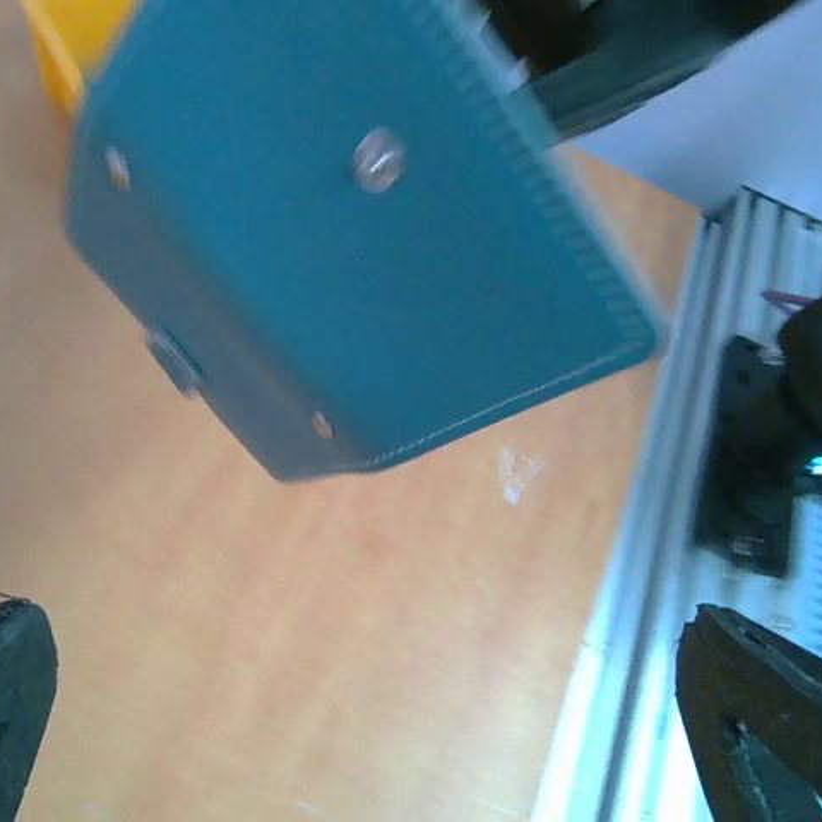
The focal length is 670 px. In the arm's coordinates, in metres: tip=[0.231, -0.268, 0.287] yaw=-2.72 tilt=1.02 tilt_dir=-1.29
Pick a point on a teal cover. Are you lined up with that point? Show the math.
Teal cover: pixel (418, 312)
Going straight down, the gripper lands at: (238, 763)
Error right in the image: about 0.009 m
Error up in the image: about 0.059 m
Image right, in the arm's axes = (cos(yaw), sin(yaw)) = (cos(-2.72), sin(-2.72)) = (-0.912, -0.409)
Image up, in the arm's axes = (-sin(yaw), cos(yaw)) = (0.409, -0.912)
Move = error right * image right + error up * image up = 0.009 * (-0.912, -0.409) + 0.059 * (0.409, -0.912) = (0.016, -0.057) m
Target = tip + move = (0.231, -0.268) + (0.016, -0.057) = (0.247, -0.325) m
Length of the move = sqrt(0.016^2 + (-0.057)^2) = 0.059 m
Lined up (within 0.02 m)? 0.059 >= 0.02, so no
